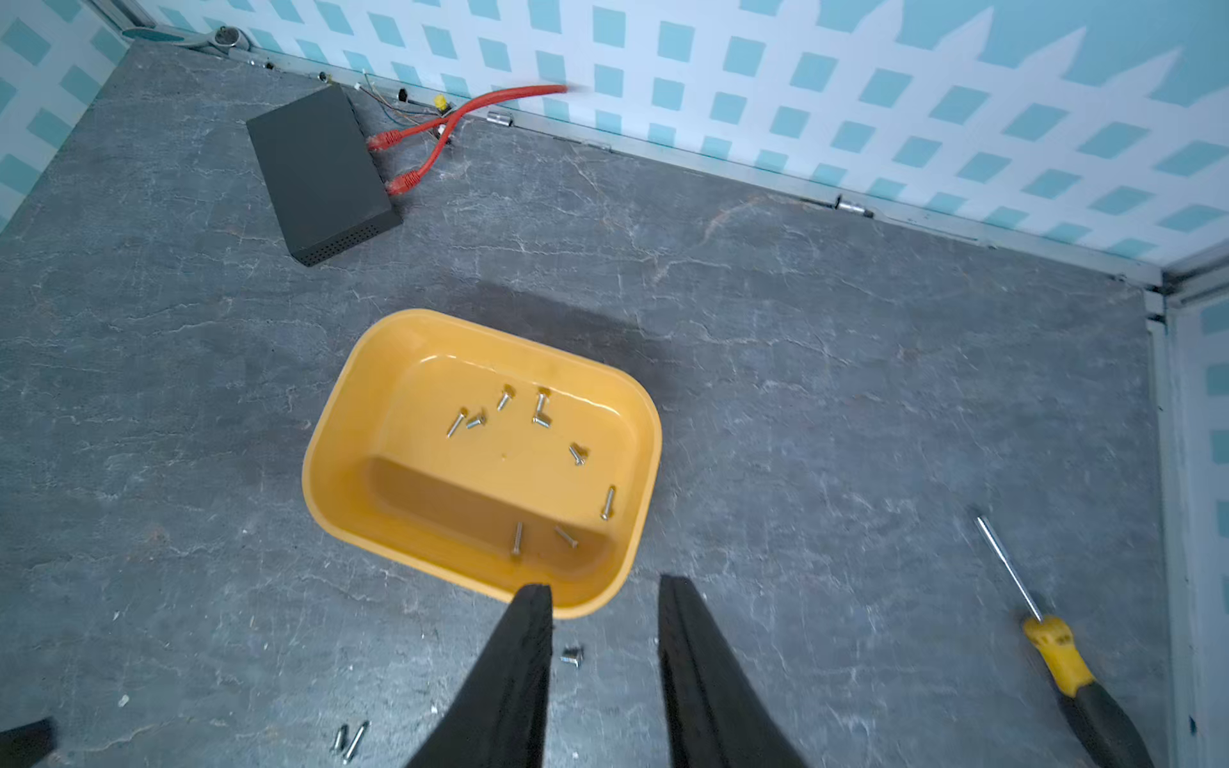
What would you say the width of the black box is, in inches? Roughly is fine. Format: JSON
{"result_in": 4}
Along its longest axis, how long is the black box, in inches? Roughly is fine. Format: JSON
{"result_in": 6}
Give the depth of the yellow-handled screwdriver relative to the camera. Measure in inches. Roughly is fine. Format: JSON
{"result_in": 12}
